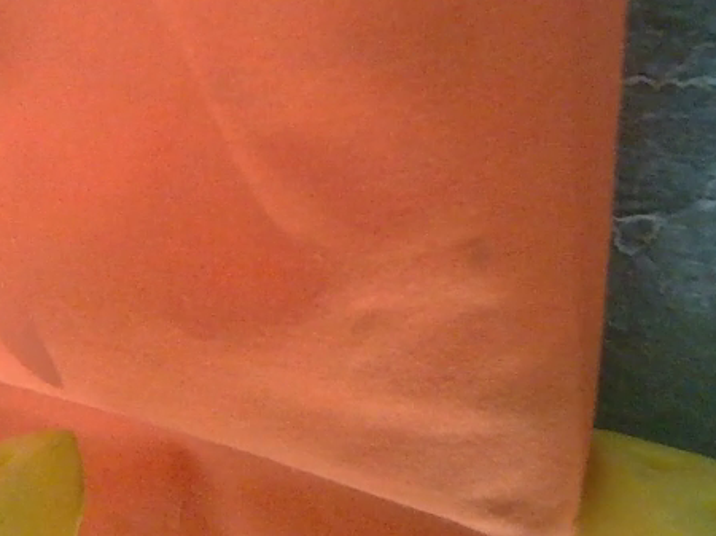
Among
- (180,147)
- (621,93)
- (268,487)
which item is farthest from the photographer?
(268,487)

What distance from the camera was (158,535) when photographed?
0.151 meters

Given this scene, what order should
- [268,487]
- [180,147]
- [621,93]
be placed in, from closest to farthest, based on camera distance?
[621,93] < [180,147] < [268,487]

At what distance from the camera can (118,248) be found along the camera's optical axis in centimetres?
12.8

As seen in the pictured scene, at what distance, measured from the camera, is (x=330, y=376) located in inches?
4.54

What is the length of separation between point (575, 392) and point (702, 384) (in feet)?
0.056

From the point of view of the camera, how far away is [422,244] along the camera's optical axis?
0.100m

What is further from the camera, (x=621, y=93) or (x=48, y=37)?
(x=48, y=37)

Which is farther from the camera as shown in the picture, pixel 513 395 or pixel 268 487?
pixel 268 487

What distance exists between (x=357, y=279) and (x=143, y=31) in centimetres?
6.0

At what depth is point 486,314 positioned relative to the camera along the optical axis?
0.324ft

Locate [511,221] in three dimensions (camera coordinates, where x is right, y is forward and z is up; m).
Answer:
(0.023, 0.094, 0.007)

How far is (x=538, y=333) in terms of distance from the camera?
97mm

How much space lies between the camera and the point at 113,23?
110mm

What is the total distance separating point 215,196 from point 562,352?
0.216 feet

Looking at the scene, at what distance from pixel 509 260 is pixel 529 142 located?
0.059 feet

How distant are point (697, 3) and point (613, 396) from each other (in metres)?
0.056

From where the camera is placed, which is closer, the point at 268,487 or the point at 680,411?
the point at 680,411

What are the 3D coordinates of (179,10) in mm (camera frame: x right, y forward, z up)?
(-31, 104, 45)

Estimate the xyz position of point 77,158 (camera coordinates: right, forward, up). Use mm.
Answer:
(-59, 126, 23)

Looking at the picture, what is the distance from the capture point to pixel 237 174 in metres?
0.112

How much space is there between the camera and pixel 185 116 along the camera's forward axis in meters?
0.112

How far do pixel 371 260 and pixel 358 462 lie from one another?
4.1 centimetres
